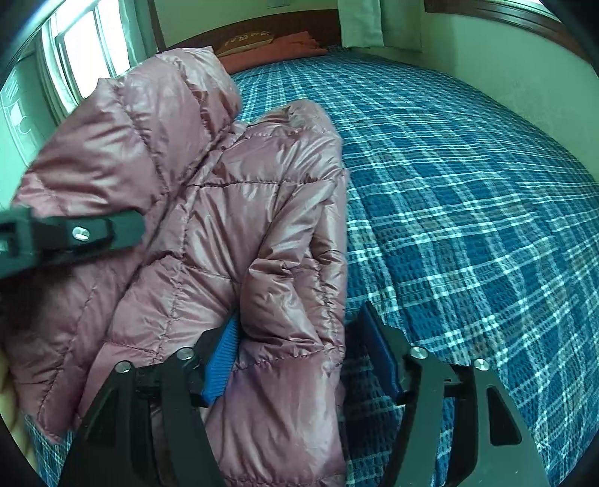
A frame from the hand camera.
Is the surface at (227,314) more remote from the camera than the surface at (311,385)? yep
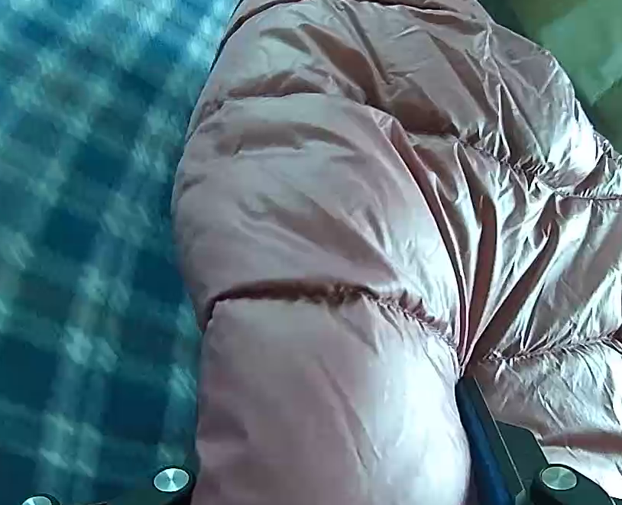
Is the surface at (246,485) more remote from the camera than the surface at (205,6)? nope
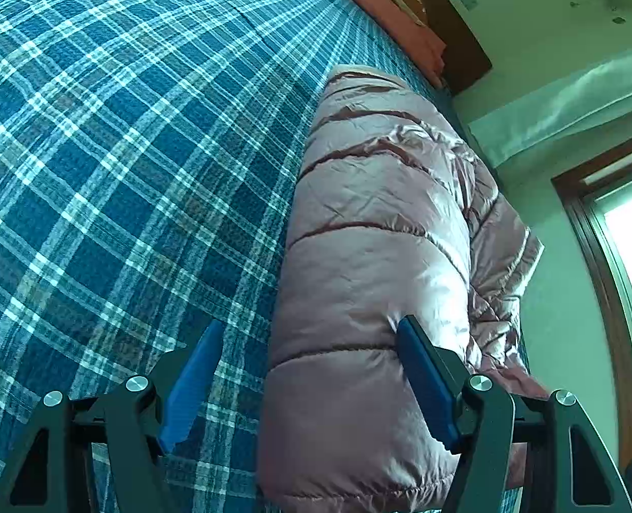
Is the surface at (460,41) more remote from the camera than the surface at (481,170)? yep
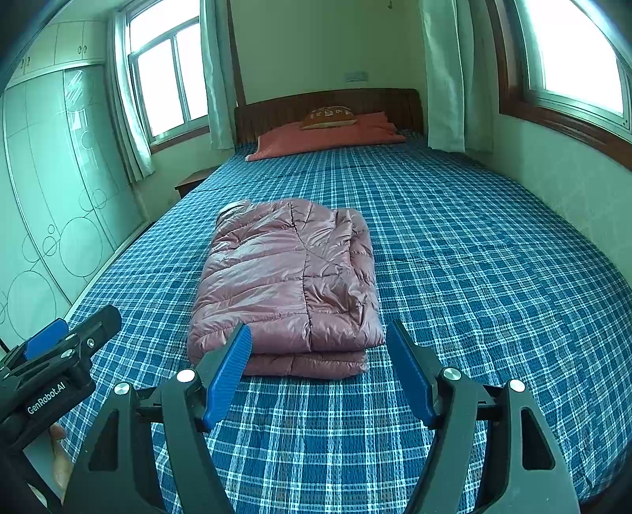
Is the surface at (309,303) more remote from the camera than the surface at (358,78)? nope
